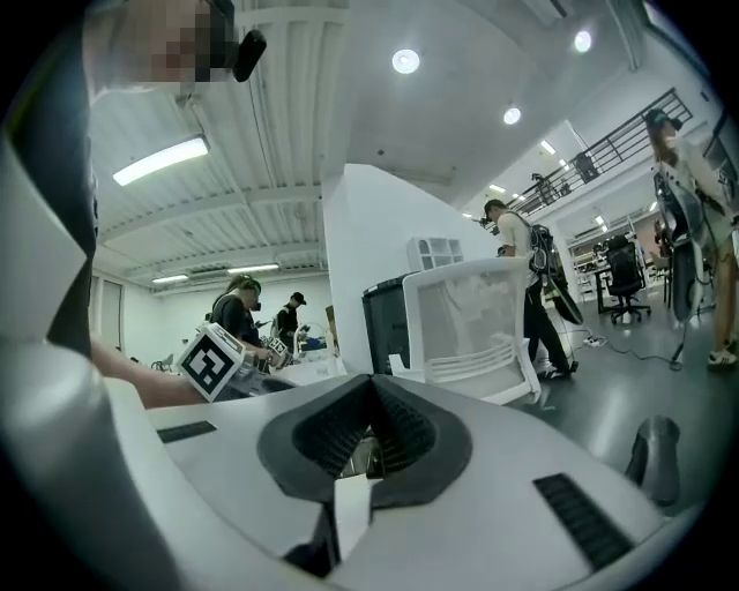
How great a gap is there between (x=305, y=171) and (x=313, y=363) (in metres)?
2.18

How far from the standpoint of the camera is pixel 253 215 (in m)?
2.40

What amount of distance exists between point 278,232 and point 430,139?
406.1cm

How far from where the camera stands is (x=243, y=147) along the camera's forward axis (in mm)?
1268

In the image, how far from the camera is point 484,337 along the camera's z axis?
53.6cm

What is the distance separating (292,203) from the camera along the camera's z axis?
7.905 feet

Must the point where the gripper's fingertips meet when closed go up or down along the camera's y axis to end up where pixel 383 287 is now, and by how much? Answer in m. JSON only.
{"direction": "up", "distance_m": 0.070}

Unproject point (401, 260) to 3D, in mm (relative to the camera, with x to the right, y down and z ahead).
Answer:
(474, -469, 2686)

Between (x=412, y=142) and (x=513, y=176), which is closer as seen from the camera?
(x=412, y=142)

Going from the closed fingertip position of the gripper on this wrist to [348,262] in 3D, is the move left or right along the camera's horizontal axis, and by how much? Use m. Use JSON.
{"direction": "left", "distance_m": 0.205}

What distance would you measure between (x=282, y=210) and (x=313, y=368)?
2.47 meters

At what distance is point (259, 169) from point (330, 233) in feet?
4.22

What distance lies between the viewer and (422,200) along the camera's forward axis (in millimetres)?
3116

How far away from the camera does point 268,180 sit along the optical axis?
6.038 feet

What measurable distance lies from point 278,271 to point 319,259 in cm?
108.2

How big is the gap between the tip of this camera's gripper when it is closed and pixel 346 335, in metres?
1.45

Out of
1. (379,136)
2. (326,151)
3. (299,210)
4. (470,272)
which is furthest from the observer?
(379,136)

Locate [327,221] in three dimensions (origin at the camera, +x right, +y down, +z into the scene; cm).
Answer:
(-43.3, -69.2, 165.6)

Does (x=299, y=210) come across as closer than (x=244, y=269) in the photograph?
Yes

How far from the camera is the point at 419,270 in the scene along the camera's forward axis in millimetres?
2608

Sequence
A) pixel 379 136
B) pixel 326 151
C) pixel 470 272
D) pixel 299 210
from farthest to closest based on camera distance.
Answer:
1. pixel 379 136
2. pixel 299 210
3. pixel 326 151
4. pixel 470 272

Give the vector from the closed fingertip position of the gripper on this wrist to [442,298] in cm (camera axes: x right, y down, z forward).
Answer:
(22.6, -2.8, 40.4)

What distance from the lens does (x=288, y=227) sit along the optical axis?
301.0cm

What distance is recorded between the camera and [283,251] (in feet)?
11.60

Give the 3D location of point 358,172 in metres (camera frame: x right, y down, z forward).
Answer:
(-0.220, -2.113, 2.798)

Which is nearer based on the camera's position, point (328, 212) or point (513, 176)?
point (328, 212)

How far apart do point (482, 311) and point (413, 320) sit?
9.14 inches
